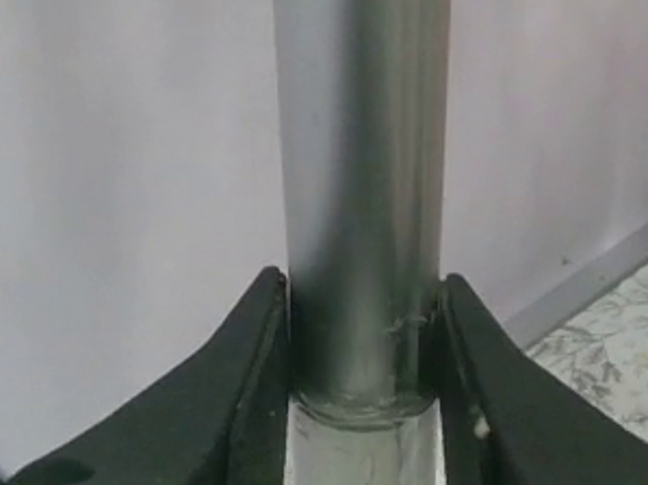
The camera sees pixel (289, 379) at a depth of 13cm.
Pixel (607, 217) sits 59cm from the camera.
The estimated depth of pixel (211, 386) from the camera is 10cm.
